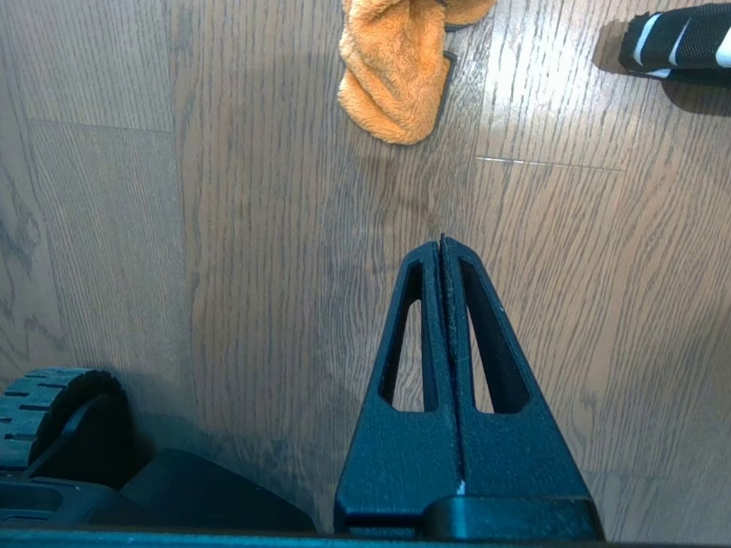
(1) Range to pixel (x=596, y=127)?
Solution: 37.8 cm.
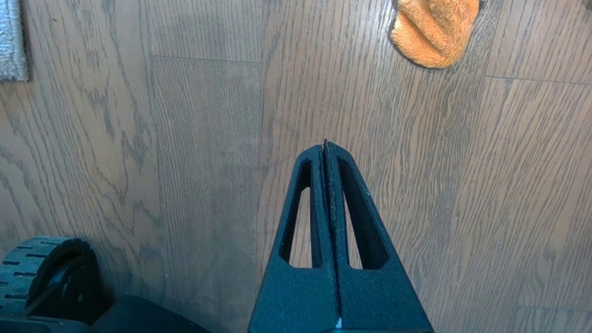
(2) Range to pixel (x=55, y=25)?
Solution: 39.3 cm.
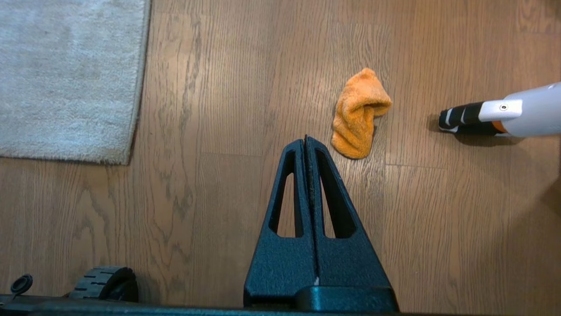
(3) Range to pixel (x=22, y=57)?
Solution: 60.1 cm.
